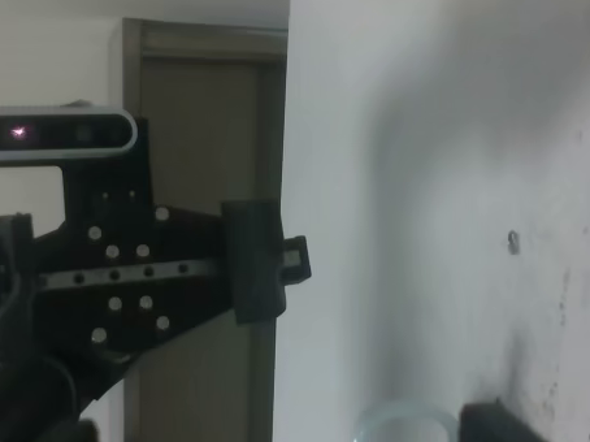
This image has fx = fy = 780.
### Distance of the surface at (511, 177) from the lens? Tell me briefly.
0.394 m, roughly.

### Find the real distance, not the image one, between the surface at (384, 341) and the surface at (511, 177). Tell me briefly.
Somewhere around 0.183 m.

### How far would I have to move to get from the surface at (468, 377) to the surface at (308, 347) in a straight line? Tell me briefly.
roughly 0.282 m

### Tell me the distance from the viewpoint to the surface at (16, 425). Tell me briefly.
Estimated at 0.310 m.

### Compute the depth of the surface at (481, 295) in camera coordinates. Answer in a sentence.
The depth is 0.417 m.

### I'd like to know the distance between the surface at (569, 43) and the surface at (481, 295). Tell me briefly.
Straight line: 0.134 m.

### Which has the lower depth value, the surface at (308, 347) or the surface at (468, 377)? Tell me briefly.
Going with the surface at (468, 377).

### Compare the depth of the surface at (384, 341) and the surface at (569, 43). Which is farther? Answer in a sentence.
It would be the surface at (384, 341).

